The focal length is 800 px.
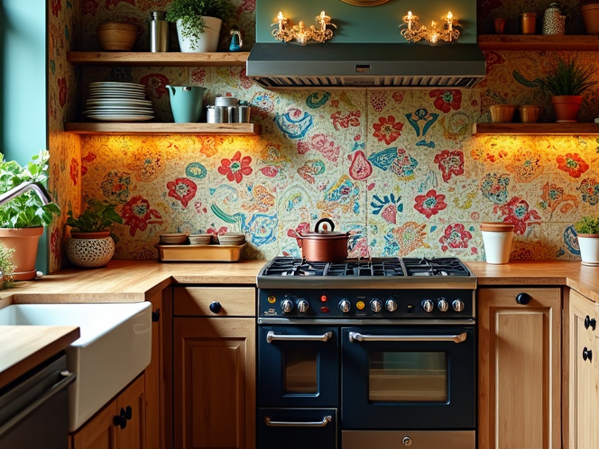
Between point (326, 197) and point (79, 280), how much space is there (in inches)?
50.5

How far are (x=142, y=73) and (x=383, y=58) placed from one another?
1.32 meters

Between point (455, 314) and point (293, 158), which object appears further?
point (293, 158)

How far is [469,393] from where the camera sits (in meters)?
3.41

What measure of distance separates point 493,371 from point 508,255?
0.64m

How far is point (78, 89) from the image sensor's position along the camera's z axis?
4.10 m

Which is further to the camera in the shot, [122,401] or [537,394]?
[537,394]

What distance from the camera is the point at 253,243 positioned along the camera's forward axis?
4109mm

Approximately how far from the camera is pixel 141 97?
13.1ft

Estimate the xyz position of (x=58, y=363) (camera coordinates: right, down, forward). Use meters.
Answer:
(-0.66, 0.38, 2.26)

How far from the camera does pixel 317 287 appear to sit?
134 inches

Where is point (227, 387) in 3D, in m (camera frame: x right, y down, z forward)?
(-0.31, 0.70, 3.50)

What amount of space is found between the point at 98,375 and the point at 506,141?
93.5 inches

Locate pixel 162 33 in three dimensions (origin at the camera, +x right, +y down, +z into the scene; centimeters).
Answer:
(-66, -92, 393)

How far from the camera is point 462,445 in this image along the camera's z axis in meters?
3.43

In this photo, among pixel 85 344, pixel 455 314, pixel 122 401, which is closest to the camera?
pixel 85 344

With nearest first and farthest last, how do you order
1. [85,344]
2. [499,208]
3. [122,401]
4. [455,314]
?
[85,344] → [122,401] → [455,314] → [499,208]

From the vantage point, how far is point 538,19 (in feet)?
12.8

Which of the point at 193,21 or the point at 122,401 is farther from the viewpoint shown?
the point at 193,21

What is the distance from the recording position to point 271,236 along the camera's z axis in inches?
161

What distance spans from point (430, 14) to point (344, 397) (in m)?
1.74

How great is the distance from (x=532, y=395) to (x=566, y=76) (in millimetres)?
1561

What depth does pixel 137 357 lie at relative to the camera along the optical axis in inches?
115
